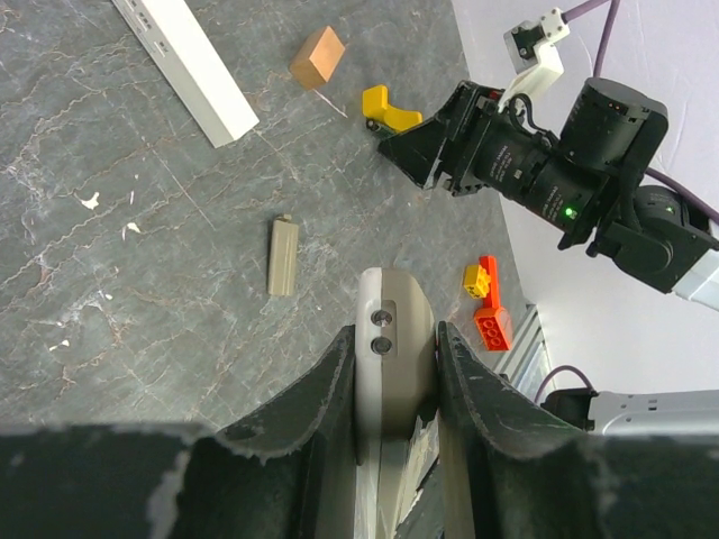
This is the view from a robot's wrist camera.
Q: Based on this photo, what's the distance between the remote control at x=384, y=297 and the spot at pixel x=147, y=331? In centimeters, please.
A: 21.1cm
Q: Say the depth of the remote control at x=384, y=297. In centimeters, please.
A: 12.6cm
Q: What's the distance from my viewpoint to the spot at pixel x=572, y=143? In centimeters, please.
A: 35.8cm
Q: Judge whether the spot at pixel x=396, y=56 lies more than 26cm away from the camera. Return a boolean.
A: true
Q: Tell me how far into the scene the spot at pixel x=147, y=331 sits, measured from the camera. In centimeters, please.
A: 29.2cm
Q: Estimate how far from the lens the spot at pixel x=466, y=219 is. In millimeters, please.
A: 656mm
